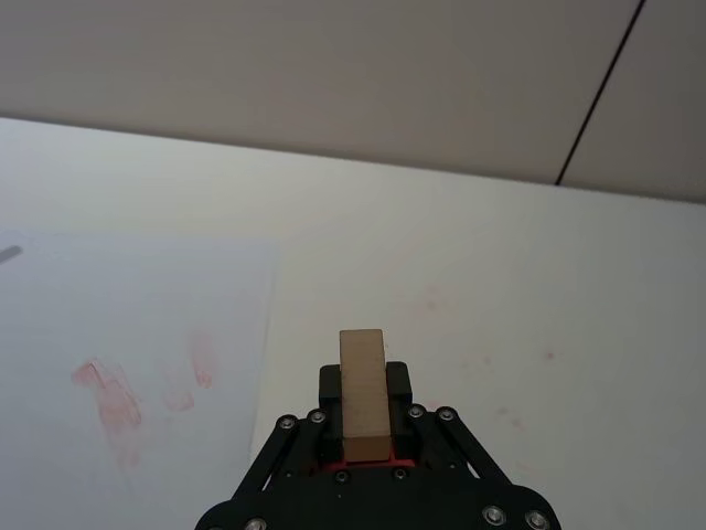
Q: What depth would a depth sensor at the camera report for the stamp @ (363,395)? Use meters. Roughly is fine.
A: 0.16 metres.
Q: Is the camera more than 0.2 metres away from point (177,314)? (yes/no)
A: Yes.
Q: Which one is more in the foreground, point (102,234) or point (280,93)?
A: Point (102,234).
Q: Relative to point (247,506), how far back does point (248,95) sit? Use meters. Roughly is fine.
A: 0.29 metres.
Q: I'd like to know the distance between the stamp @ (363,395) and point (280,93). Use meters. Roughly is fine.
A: 0.32 metres.
